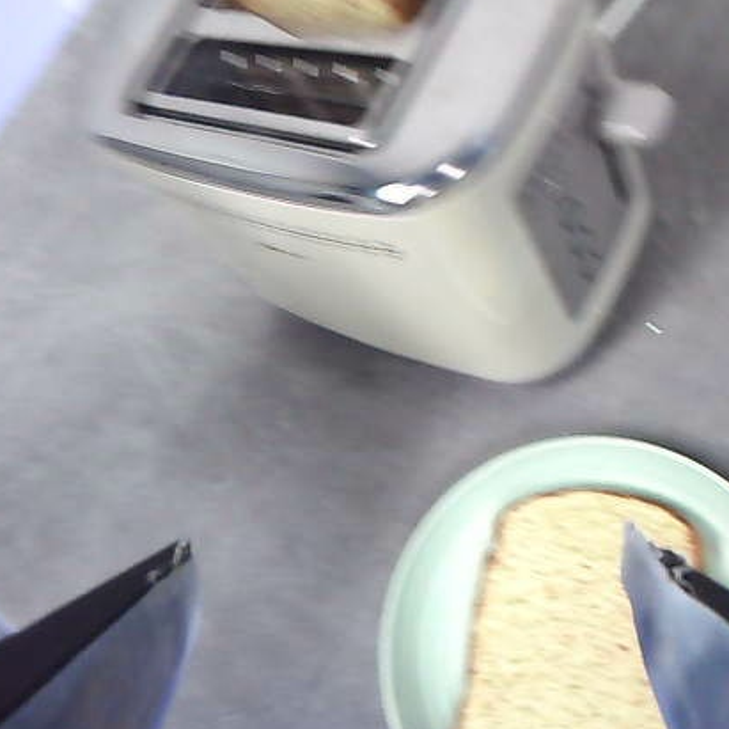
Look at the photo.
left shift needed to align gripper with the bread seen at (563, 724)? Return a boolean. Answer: False
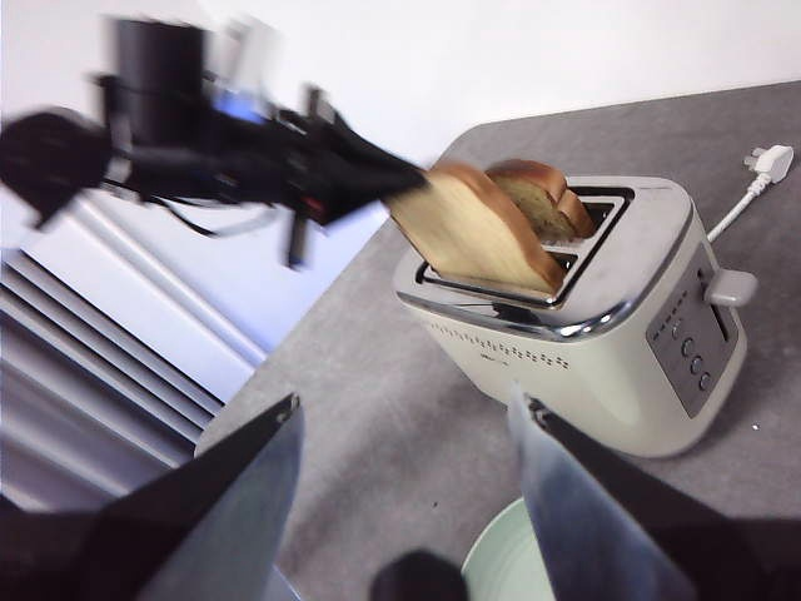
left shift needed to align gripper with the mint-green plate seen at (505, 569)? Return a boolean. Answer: False
